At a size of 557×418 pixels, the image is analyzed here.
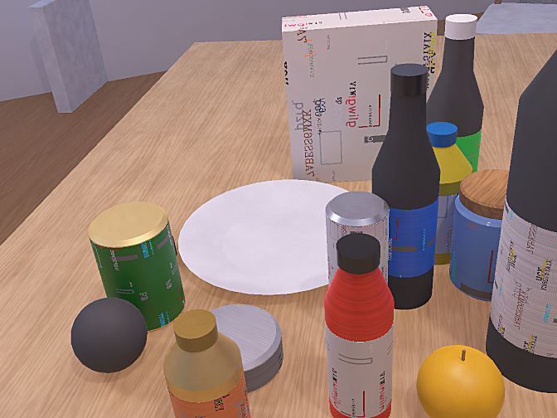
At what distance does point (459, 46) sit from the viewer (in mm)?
607

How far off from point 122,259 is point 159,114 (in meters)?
0.57

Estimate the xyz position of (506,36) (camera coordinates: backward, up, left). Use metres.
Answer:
(-1.265, 0.356, -0.472)

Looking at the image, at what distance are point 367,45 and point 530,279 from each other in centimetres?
36.8

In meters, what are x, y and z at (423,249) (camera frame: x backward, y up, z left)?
(-0.559, -0.037, -0.133)

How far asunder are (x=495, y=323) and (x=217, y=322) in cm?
23.8

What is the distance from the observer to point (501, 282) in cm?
48.2

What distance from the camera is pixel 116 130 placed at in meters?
1.02

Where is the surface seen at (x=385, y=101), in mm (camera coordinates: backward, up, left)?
(-751, 132, -131)

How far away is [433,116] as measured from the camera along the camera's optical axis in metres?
0.65

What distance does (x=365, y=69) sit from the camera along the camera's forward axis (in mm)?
730

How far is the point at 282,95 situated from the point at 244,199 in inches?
14.77

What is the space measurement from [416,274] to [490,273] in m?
0.07

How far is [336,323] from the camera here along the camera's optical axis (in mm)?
429

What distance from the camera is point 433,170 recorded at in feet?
1.72

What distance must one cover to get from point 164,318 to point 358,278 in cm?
24.8

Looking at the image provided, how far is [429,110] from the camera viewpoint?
0.65 meters

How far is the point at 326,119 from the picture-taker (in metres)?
0.76
